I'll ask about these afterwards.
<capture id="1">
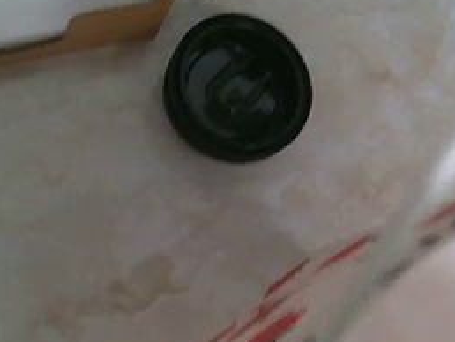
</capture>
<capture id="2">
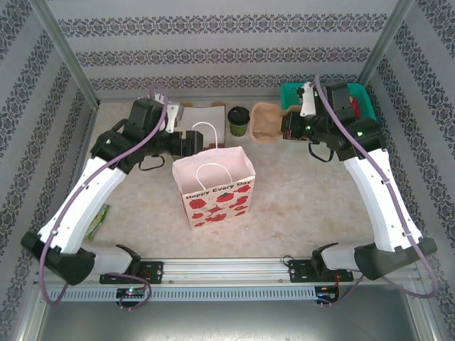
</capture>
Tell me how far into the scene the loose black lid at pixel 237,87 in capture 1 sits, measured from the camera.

427 mm

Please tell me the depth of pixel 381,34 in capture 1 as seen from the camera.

492 mm

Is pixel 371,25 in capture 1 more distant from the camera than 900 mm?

no

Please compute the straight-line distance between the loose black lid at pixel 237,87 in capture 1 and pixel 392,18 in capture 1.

147 mm

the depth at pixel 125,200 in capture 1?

412 mm

